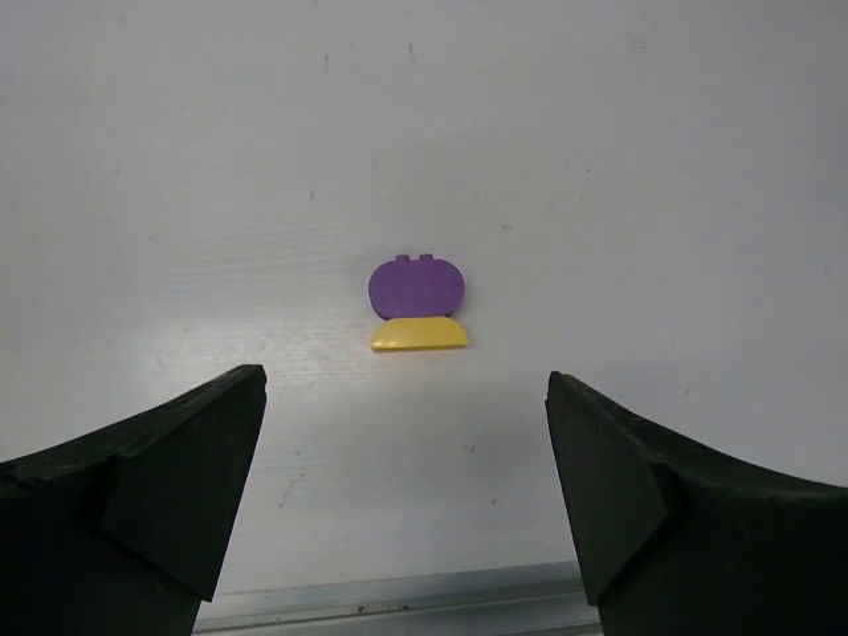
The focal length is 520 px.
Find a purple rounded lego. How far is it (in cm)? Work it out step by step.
Position in the image: (407, 288)
Edges: (368, 288), (464, 283)
Apparent size = sqrt((464 - 368)^2 + (288 - 283)^2) = 96 px
Real size: about 6.2 cm
Depth = focal length * real size / apparent size = 520 * 6.2 / 96 = 33.6 cm
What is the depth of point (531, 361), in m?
0.371
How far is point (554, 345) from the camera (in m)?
0.374
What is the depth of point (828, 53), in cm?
41.5
